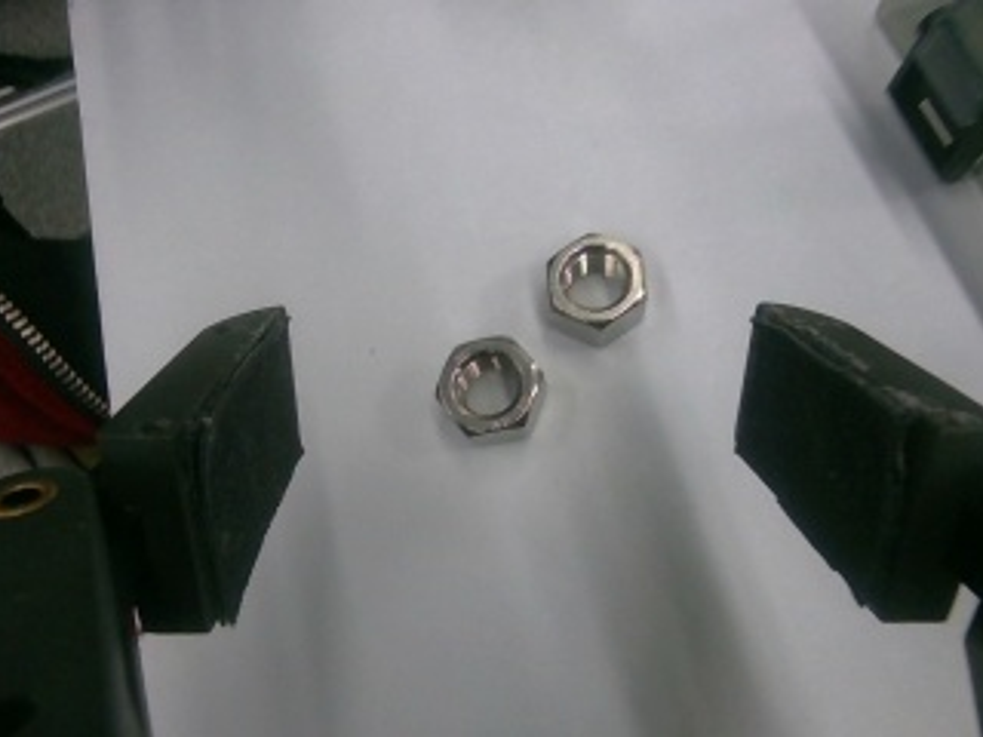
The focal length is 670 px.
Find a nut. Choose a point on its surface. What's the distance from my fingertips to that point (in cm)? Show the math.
Where the fingertips would meet: at (524, 407), depth ~ 11.2 cm
Nut: at (600, 256), depth ~ 14.7 cm
Forward = object depth - fingertip depth = 14.7 - 11.2 = 3.5 cm
Right of the fingertips ~ 1.9 cm
Down from the fingertips ~ -3.1 cm
Total distance = sqrt(forward**2 + right**2 + down**2) = sqrt(3.5**2 + 1.9**2 + (-3.1)**2) = 5.0 cm
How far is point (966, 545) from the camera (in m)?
0.071
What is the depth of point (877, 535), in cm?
7.4
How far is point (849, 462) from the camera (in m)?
0.078
